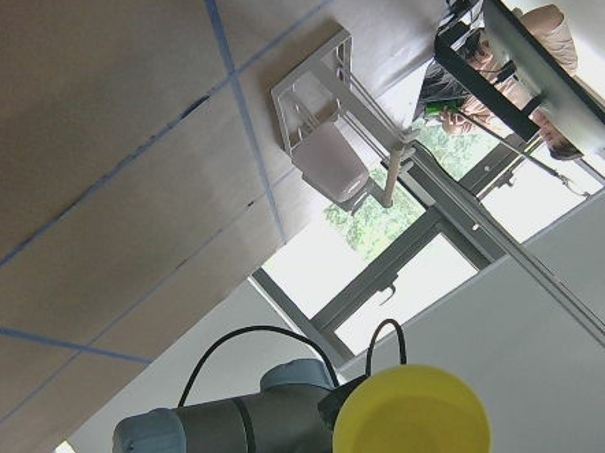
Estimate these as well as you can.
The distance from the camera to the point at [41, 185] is 62.6 centimeters.
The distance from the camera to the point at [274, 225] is 130.2 centimeters.
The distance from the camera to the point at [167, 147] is 74.3 centimeters.
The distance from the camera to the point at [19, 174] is 58.9 centimeters.
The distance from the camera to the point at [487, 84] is 127.7 centimeters.
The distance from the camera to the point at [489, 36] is 122.0 centimeters.
